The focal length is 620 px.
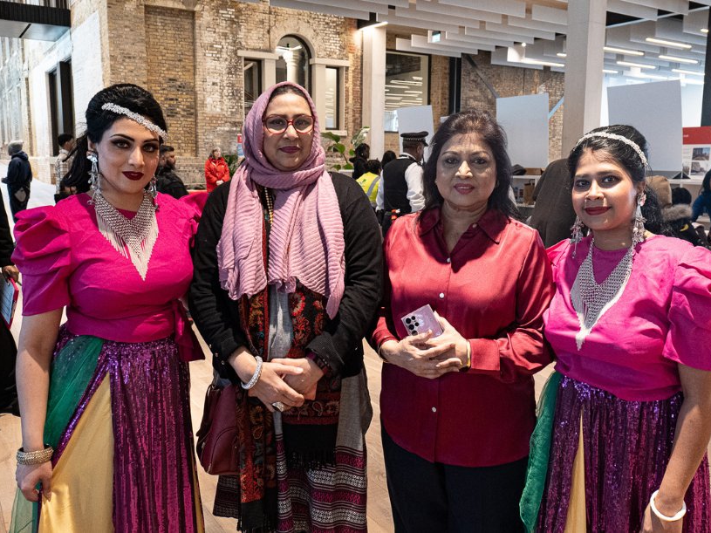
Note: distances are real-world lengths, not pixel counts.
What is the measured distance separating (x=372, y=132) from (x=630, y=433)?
543 inches

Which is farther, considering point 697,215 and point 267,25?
point 267,25

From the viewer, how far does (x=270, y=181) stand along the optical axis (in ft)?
5.64

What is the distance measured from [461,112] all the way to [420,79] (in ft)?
51.9

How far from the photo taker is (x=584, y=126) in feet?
24.5

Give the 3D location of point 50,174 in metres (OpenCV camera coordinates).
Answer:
(-7.74, -2.34, 15.83)

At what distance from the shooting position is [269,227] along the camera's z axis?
1.71 meters

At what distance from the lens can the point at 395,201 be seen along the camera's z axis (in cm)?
643

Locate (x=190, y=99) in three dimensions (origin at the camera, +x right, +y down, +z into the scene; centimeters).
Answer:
(-351, -355, 1329)

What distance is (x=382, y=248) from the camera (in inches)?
69.0

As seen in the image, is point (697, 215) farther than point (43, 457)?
Yes

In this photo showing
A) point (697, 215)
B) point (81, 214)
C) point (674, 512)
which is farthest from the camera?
point (697, 215)

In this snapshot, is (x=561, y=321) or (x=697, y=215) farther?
(x=697, y=215)

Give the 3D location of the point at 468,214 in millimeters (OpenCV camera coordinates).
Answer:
(301, -140, 1663)

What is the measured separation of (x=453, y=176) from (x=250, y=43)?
1321 centimetres

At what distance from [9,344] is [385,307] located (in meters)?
2.95

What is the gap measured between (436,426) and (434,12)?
1037 centimetres

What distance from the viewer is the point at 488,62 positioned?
16707 millimetres

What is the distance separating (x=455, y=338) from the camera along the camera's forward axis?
4.99 feet

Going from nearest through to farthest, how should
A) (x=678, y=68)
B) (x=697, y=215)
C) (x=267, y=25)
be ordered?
1. (x=697, y=215)
2. (x=267, y=25)
3. (x=678, y=68)

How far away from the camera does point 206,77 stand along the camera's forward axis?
1325 centimetres

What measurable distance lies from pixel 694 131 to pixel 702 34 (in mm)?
7197

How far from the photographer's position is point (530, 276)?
1.60 metres
